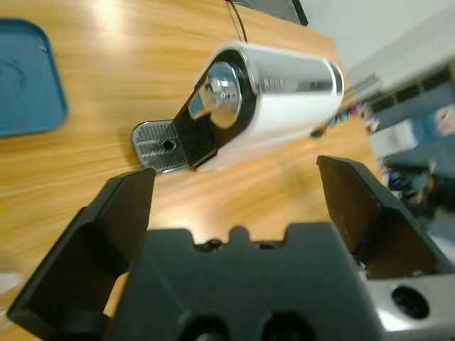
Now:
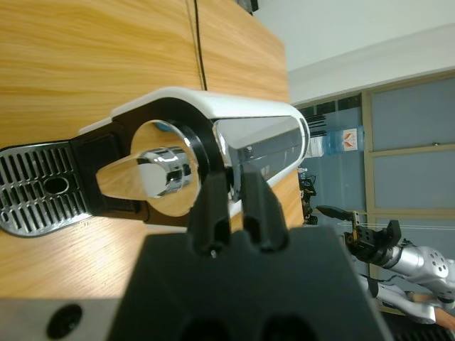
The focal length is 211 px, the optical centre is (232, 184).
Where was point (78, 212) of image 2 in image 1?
[181, 162]
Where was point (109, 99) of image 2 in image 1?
hidden
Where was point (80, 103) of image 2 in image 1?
[177, 102]
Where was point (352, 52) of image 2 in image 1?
[421, 27]
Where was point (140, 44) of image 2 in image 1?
hidden
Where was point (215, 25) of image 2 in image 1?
[261, 38]
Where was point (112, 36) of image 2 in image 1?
[191, 60]
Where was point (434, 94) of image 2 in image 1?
out of view
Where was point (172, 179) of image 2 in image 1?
[227, 91]
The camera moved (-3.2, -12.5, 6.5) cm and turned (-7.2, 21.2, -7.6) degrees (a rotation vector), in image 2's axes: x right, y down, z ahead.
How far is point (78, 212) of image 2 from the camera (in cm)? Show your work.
Match in image 1: (181, 162)
Lens distortion: small
Without the rotation = (181, 162) rotated by (7.2, -21.2, 7.6) degrees = (89, 114)
Disparity in y = 114 - 212 = -98 px
Pixels from centre = 114 - 184 = -70 px
Depth = (focal length * move down - pixels from centre * move ahead) / disparity = (211 * (-12.5) - (-70) * 6.5) / (-98) = (-2637.5 - (-455)) / (-98) = -2182.5 / (-98) = 22.3 cm
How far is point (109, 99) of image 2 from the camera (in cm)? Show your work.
Match in image 1: hidden, so can't triangulate
Estimated depth ≈ 27.9 cm
